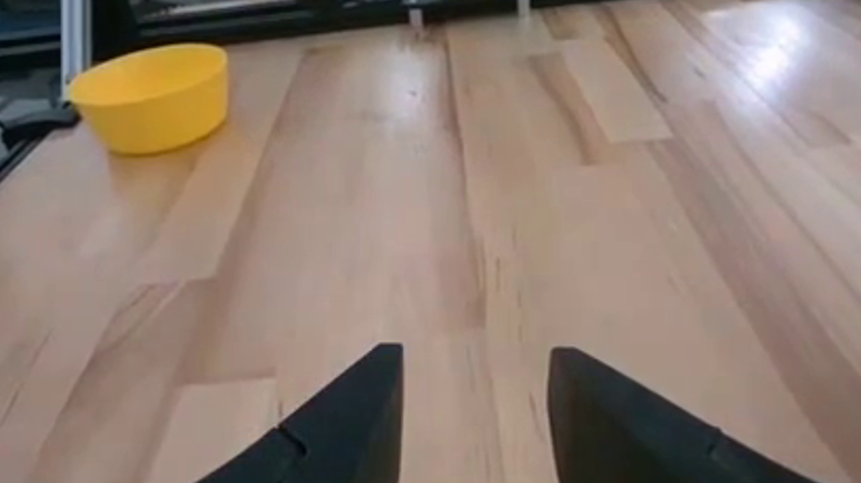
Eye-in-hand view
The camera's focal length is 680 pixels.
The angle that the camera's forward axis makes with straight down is 56°.
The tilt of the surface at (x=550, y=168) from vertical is 90°.
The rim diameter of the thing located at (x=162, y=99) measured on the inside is 108 mm.
